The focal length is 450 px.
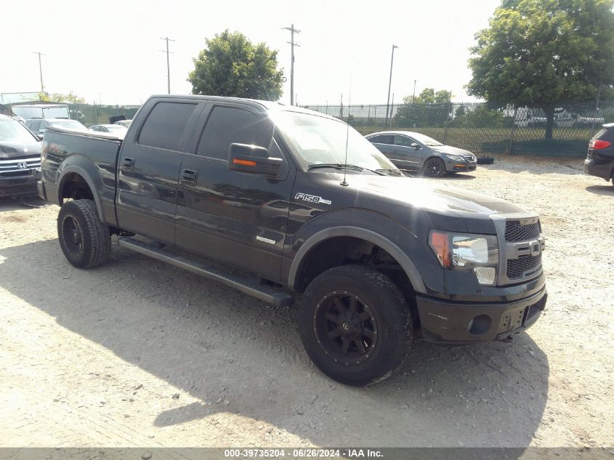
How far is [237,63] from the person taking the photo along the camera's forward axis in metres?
33.7

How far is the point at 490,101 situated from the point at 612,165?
11080 mm

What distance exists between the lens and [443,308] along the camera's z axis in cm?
269

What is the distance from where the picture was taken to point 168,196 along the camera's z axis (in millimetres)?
4074

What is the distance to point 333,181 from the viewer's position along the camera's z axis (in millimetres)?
3246

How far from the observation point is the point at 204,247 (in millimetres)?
3867

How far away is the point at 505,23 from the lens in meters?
20.8

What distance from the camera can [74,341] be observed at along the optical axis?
11.6 feet

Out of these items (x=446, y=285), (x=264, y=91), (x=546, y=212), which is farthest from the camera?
(x=264, y=91)

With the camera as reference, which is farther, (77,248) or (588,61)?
(588,61)

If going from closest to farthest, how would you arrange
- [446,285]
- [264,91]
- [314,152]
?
[446,285]
[314,152]
[264,91]

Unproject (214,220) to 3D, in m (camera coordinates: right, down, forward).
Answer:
(-0.77, -0.08, 3.74)

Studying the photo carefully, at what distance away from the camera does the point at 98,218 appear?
4844 mm

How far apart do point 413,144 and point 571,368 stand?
37.0 ft

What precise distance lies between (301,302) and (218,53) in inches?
1343

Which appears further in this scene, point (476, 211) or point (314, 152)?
point (314, 152)

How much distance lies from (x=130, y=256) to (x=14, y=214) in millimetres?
3582

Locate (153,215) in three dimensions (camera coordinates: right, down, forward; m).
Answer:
(-1.45, -0.14, 4.23)

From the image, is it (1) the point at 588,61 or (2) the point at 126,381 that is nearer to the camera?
(2) the point at 126,381

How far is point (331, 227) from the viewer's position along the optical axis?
3.07m

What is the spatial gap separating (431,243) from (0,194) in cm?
819

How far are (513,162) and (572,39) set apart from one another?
20.5 feet

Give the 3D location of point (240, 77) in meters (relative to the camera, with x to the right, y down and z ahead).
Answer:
(-5.02, -11.46, 33.53)
